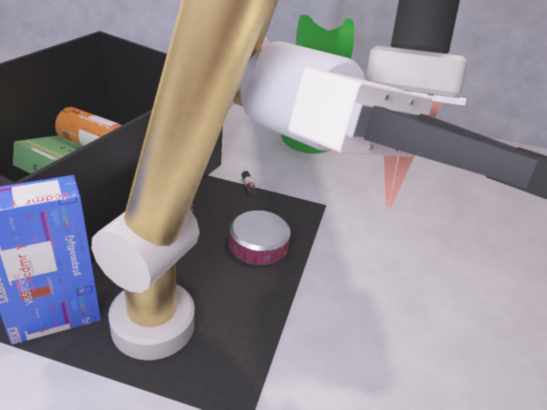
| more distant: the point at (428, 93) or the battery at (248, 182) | battery at (248, 182) |
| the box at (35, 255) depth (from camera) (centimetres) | 50.2 |
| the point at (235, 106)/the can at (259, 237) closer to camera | can at (259, 237) |
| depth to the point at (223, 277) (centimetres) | 67.0 |
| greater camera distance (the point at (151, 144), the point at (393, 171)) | point at (393, 171) |
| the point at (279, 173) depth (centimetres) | 88.3 |
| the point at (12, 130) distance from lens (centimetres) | 78.4 |
